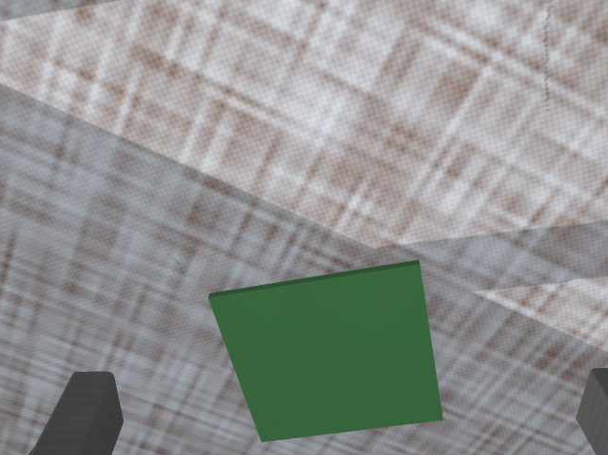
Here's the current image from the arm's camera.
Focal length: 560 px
(1) Checking: how far is point x=241, y=111 from the tile seen at x=332, y=351? I need it in m.
Solution: Close to 0.070 metres.
(2) Ranking point x=241, y=111 and the tile seen at x=332, y=351 by distance from the camera, which comes out farther?
Solution: Looks like the tile seen at x=332, y=351.
(3) Does point x=242, y=264 sit beyond the 0.3 metres mark from the camera? Reply YES or NO.
Solution: NO
(4) Point x=425, y=19 is how far from the camera? I need it in m.
Solution: 0.114 metres.
